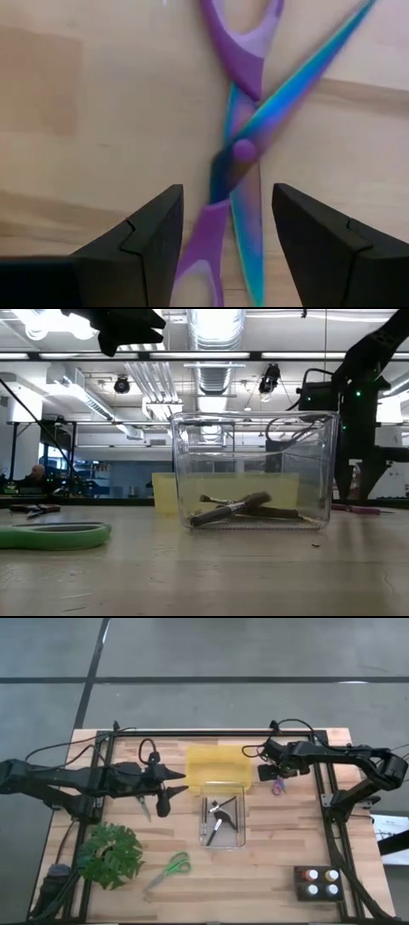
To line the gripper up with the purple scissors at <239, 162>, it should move 0.4cm right and 0.6cm up.
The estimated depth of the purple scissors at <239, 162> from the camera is 12.9cm.
